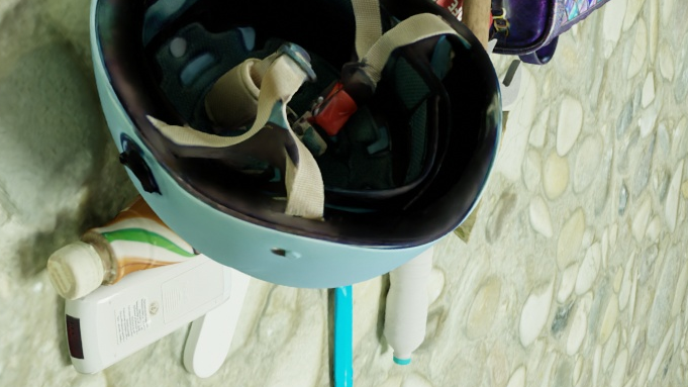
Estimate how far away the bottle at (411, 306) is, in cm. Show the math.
Edge pixels: (415, 256), (403, 364)
True size parallel to the image plane: about 11.4 cm
Apparent size = sqrt((415 - 403)^2 + (364 - 256)^2) = 109 px
Focal length: about 930 px
Distance = focal length * true size / apparent size = 930 * 11.4 / 109 = 97.3 cm
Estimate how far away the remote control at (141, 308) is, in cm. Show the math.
Edge pixels: (68, 346), (239, 273)
True size parallel to the image plane: about 13.2 cm
Apparent size = sqrt((239 - 68)^2 + (346 - 273)^2) = 186 px
Distance = focal length * true size / apparent size = 930 * 13.2 / 186 = 66.0 cm
